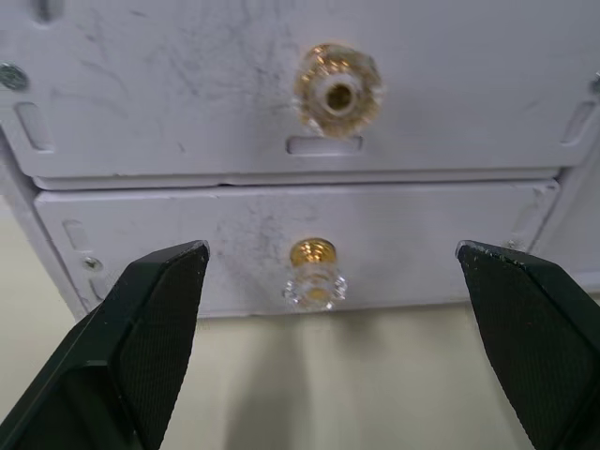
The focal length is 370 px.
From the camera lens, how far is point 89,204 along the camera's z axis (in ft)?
0.335

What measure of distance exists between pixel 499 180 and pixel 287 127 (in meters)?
0.066

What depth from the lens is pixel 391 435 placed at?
108mm

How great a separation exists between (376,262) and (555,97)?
0.223 ft

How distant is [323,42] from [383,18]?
1.4 cm

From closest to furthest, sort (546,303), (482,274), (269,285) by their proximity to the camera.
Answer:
(546,303) < (482,274) < (269,285)

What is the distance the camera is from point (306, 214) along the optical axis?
0.360 feet

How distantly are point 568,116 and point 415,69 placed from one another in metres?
0.045

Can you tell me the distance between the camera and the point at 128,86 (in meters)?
0.085

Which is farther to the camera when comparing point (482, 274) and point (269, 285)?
point (269, 285)

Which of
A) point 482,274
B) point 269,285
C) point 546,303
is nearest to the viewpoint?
point 546,303

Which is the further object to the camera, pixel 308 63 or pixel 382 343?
pixel 382 343

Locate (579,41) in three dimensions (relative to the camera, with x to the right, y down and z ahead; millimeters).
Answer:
(67, -44, 87)

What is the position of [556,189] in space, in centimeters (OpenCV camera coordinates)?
(7.8, -1.0, 11.1)

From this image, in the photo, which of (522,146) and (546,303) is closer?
(546,303)

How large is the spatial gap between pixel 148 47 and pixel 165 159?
0.027m

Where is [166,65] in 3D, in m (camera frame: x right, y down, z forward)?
(-0.031, -0.036, 0.083)

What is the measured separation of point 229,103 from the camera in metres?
0.089

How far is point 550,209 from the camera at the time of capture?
11.5 centimetres

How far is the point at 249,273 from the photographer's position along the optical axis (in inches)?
4.92

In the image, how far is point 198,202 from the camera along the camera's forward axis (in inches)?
4.12

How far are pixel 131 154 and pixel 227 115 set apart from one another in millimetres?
27

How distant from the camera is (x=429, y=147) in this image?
0.318 ft
